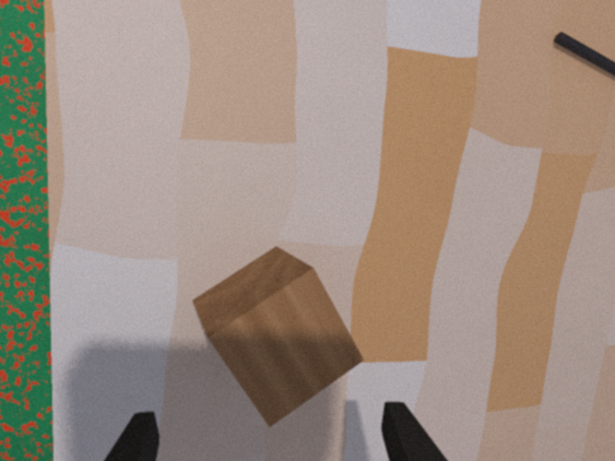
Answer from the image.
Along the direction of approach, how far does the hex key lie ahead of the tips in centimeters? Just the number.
9.0
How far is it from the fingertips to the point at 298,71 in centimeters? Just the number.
10.3
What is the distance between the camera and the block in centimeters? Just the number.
11.5
